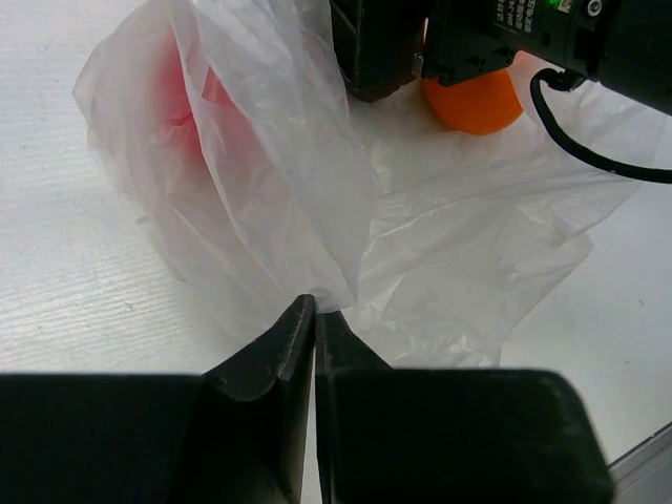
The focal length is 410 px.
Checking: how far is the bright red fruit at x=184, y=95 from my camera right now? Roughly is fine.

213 millimetres

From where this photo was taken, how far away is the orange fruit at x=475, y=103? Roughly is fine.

276 millimetres

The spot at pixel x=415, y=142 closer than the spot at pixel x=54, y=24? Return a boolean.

false

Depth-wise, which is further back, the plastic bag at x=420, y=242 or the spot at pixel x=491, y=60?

the plastic bag at x=420, y=242

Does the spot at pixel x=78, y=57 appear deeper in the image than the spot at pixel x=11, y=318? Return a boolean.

true

